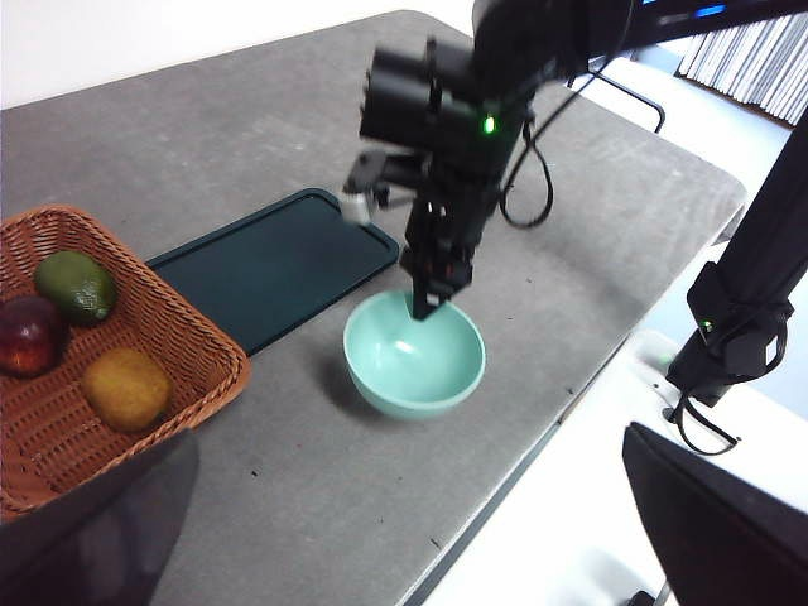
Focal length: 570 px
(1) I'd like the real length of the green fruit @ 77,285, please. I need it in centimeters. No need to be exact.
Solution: 7 centimetres or so.
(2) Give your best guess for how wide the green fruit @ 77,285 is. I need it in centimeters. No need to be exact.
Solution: Somewhere near 5 centimetres.
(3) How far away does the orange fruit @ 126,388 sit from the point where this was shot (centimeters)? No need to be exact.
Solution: 45 centimetres from the camera.
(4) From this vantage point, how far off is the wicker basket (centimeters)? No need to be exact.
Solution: About 50 centimetres.
